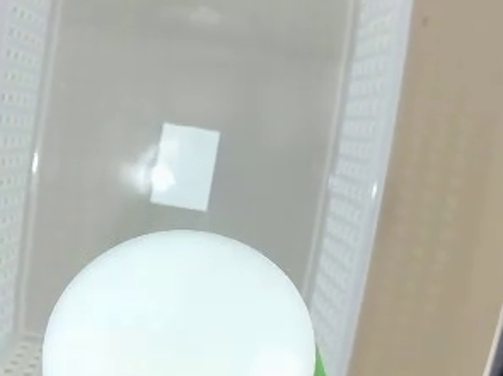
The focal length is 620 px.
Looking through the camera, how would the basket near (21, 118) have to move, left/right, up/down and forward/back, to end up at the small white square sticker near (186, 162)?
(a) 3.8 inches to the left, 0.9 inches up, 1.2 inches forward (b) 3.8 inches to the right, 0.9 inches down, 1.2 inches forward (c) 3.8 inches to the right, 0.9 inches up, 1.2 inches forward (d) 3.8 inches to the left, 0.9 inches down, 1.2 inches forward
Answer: b
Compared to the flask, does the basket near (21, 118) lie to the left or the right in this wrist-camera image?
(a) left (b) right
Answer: a
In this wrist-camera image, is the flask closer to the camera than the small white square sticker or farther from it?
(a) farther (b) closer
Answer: b
